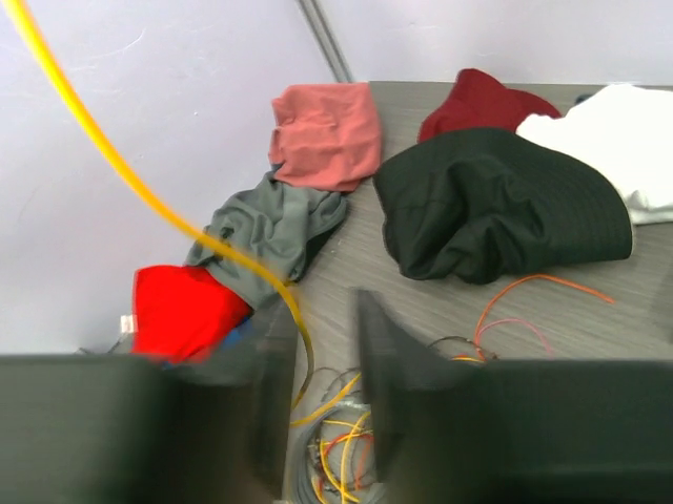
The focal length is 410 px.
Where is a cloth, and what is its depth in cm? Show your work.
Pixel: (482, 204)
Edges: (385, 222), (609, 182)
Span in pixels = sqrt((609 - 385)^2 + (222 - 182)^2) = 228 px
Physical span: about 21.9 cm
Depth = focal length * physical span / span in pixels = 410 * 21.9 / 228 = 39.4 cm
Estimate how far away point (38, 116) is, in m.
0.561
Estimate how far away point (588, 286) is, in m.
0.390
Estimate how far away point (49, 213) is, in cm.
60.5
